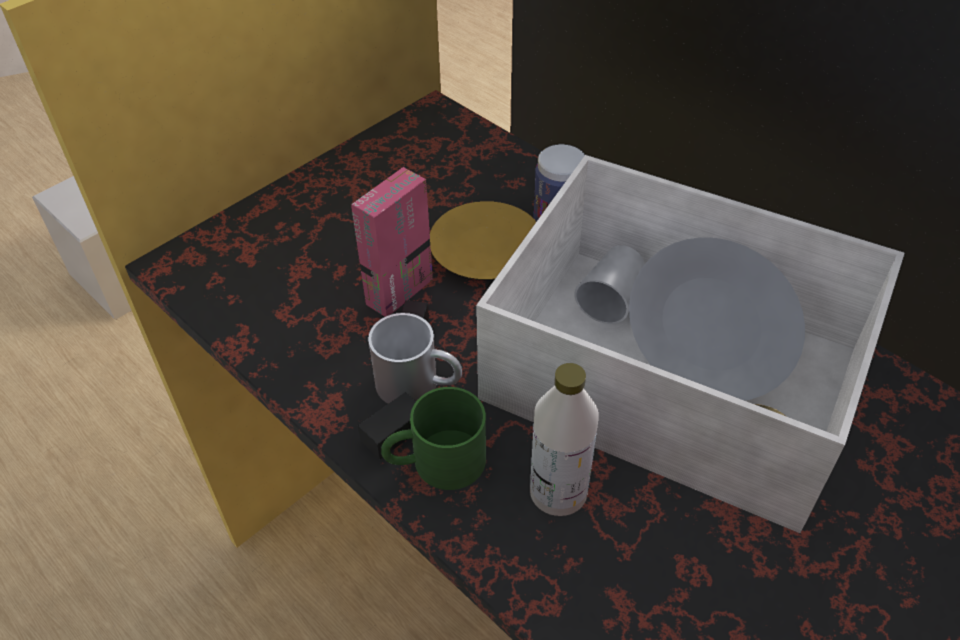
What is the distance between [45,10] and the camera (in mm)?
1021

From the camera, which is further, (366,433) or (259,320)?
(259,320)

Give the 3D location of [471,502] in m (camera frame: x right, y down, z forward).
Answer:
(-0.010, 0.206, 1.027)

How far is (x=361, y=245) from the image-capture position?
1.15 metres

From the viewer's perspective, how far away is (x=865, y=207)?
1.33m

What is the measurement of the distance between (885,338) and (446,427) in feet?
2.54

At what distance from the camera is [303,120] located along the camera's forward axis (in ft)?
4.56

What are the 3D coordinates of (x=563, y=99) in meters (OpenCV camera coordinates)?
(0.154, -0.407, 1.676)

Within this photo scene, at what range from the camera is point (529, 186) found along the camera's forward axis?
139.9cm

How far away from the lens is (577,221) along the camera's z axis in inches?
48.27

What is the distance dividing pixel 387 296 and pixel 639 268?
33.4cm

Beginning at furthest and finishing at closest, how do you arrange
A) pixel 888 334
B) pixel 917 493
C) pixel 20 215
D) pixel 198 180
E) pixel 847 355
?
1. pixel 20 215
2. pixel 888 334
3. pixel 198 180
4. pixel 847 355
5. pixel 917 493

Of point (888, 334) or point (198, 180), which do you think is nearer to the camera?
point (198, 180)

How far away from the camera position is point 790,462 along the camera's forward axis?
0.93 meters

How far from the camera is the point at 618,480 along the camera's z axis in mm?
1044

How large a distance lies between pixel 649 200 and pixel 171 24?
645 millimetres

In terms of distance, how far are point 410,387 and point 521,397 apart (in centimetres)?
13.4
